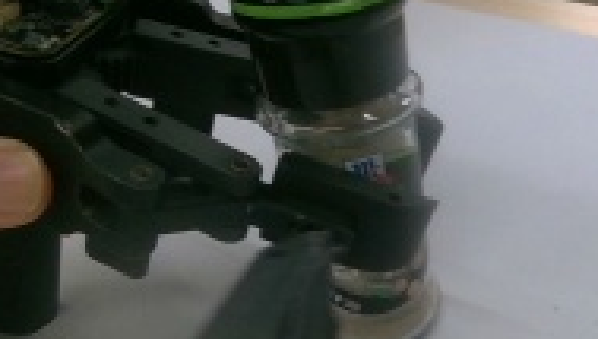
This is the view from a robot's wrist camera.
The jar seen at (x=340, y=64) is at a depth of 161 mm.
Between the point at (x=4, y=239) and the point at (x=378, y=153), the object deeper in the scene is the point at (x=4, y=239).
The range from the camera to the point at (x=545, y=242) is 230 mm.
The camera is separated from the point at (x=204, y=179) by 159 mm.
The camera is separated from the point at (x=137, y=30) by 198 mm.
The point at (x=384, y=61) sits 164 mm from the camera.
